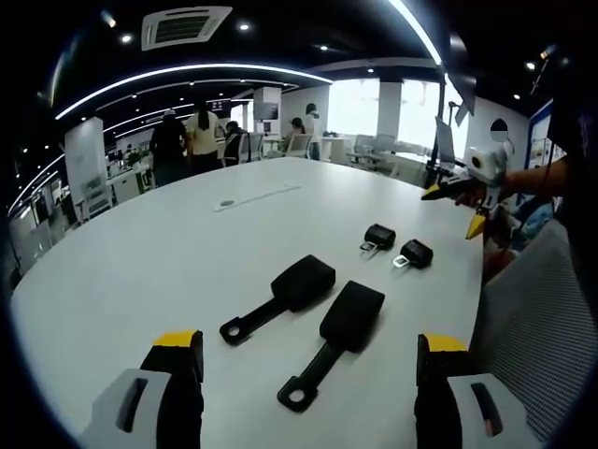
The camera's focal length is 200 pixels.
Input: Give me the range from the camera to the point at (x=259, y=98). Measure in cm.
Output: 466.2 centimetres.
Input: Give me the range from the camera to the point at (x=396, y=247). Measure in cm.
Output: 34.8 centimetres.
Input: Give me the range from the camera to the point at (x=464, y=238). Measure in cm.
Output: 37.6 centimetres.
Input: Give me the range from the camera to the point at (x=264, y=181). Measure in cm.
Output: 69.7 centimetres.
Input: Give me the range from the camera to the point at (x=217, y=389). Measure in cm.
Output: 13.9 centimetres.
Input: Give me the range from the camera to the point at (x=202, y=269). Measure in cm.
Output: 29.0 centimetres.
